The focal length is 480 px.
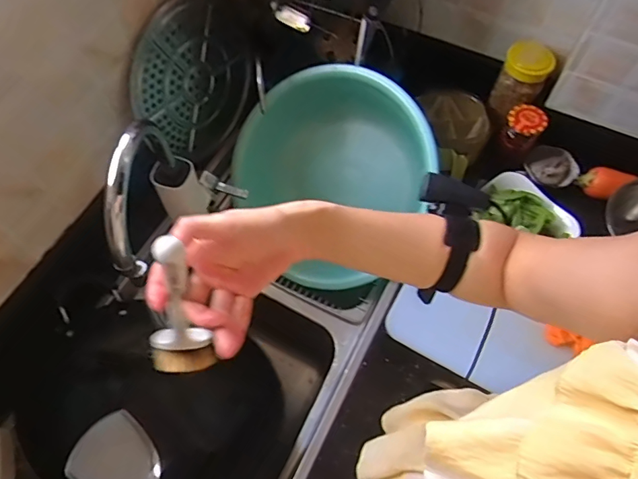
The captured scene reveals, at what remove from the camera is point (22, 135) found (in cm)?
58.7

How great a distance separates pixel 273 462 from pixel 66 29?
705mm

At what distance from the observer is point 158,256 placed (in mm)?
341

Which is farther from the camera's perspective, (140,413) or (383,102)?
(383,102)

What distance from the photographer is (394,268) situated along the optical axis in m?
0.454

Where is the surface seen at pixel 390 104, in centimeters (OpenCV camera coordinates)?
(12.2, -23.0, 81.5)

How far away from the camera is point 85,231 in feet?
2.465

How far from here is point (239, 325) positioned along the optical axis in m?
0.412

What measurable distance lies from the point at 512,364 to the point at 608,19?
0.525 meters

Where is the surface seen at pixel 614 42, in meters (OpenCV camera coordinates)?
(0.443, -0.296, 0.716)

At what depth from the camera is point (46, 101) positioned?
607 millimetres

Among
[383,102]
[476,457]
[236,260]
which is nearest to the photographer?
[476,457]

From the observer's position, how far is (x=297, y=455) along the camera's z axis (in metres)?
0.746

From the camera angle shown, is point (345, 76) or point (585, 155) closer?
point (345, 76)

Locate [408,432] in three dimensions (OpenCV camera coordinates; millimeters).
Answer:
(101, 219, 541)

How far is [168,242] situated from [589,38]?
711mm

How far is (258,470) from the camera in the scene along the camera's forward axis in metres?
0.779

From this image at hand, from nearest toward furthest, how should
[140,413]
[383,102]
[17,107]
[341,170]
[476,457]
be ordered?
[476,457]
[17,107]
[140,413]
[383,102]
[341,170]

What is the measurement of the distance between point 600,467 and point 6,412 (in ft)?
2.385

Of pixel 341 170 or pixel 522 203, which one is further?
pixel 341 170

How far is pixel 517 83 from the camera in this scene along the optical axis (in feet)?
2.772

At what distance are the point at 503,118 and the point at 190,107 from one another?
0.562m

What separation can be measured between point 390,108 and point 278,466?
24.82 inches
